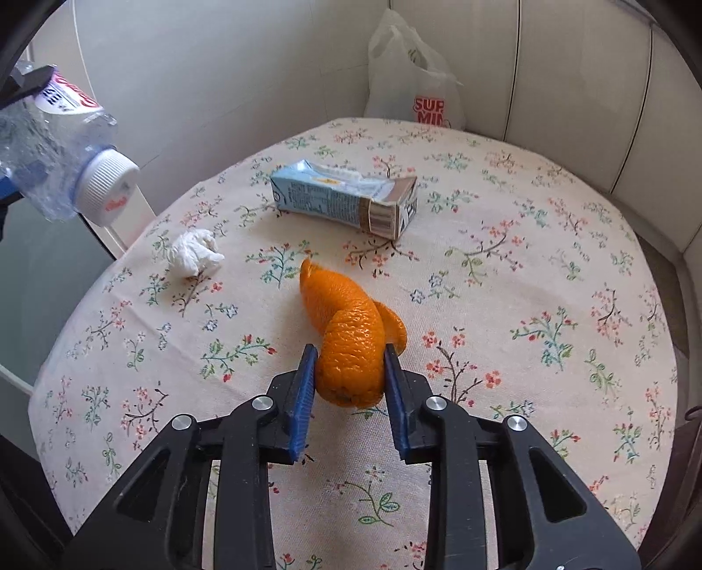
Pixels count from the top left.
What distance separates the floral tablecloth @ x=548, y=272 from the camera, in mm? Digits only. 169
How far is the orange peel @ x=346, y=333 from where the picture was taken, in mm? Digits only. 112
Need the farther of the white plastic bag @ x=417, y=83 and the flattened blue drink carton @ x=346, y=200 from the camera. white plastic bag
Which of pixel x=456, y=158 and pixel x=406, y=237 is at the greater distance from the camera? pixel x=456, y=158
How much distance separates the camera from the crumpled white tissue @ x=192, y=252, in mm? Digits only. 186
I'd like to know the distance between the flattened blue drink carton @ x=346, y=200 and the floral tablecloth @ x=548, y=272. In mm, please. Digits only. 165
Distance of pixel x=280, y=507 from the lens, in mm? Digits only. 102
